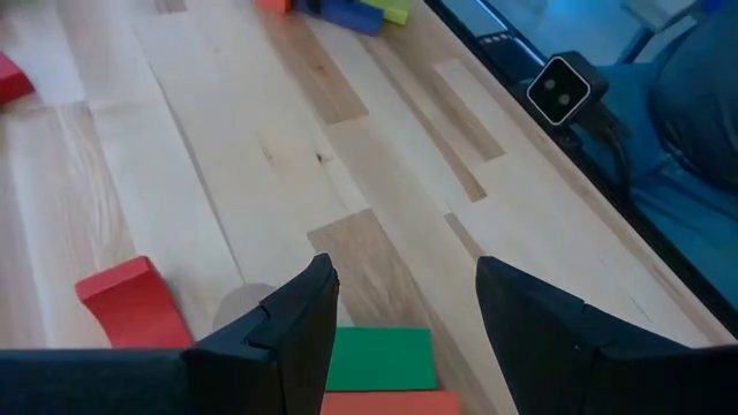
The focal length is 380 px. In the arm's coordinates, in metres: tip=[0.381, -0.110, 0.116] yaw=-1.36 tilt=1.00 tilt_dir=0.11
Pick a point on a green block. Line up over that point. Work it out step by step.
Green block: at (381, 357)
Going straight down, the gripper lands at: (364, 361)
Gap right in the picture: about 0.009 m
Gap up in the picture: about 0.002 m
Picture right, in the arm's axes = (cos(yaw), sin(yaw)) = (cos(-1.36), sin(-1.36)) = (0.209, -0.978)
Picture up, in the arm's axes = (-sin(yaw), cos(yaw)) = (0.978, 0.209)
Move = gap right * picture right + gap up * picture up = 0.009 * (0.209, -0.978) + 0.002 * (0.978, 0.209) = (0.004, -0.008) m
Goal = tip + move = (0.381, -0.110) + (0.004, -0.008) = (0.385, -0.118) m
Length of the move = sqrt(0.004^2 + (-0.008)^2) = 0.009 m
Lined up already (within 0.02 m)? 0.009 < 0.02, so yes
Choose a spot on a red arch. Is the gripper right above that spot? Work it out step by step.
Red arch: at (132, 306)
Going straight down, the gripper lands at: (364, 361)
Gap right in the picture: about -0.109 m
Gap up in the picture: about 0.016 m
Picture right, in the arm's axes = (cos(yaw), sin(yaw)) = (cos(-1.36), sin(-1.36)) = (0.209, -0.978)
Picture up, in the arm's axes = (-sin(yaw), cos(yaw)) = (0.978, 0.209)
Move = gap right * picture right + gap up * picture up = -0.109 * (0.209, -0.978) + 0.016 * (0.978, 0.209) = (-0.007, 0.110) m
Goal = tip + move = (0.381, -0.110) + (-0.007, 0.110) = (0.374, 0.000) m
Length of the move = sqrt((-0.007)^2 + 0.110^2) = 0.110 m
Lined up (within 0.02 m)? 0.110 >= 0.02, so no
